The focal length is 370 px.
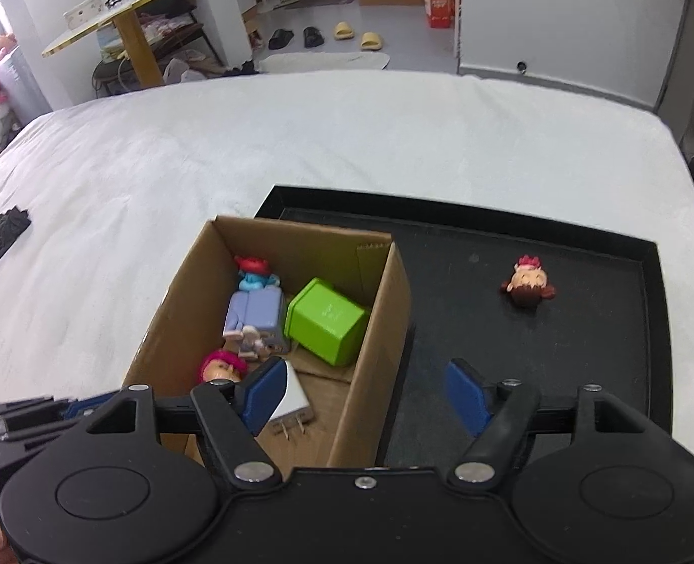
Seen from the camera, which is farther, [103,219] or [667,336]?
[103,219]

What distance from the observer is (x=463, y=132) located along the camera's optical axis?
48.1cm

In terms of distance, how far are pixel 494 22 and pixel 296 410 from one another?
166.1 cm

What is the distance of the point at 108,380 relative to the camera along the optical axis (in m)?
0.341

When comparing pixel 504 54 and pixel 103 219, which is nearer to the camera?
pixel 103 219

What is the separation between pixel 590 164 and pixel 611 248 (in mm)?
168

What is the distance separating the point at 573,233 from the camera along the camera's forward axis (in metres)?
0.327

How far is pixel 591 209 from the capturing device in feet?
1.226

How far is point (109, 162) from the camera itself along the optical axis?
614 millimetres

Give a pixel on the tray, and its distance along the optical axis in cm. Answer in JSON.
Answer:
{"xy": [606, 345], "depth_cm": 28.2}

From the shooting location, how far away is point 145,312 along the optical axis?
1.259 feet

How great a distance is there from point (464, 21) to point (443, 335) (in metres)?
1.569

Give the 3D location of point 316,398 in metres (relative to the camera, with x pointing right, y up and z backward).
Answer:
(-0.026, -0.094, -0.294)

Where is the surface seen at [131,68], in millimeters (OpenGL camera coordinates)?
(-934, 897, -1211)

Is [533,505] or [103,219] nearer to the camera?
[533,505]

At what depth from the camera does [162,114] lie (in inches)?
26.82

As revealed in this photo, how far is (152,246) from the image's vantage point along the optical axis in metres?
0.446

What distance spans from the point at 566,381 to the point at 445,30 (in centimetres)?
225.8
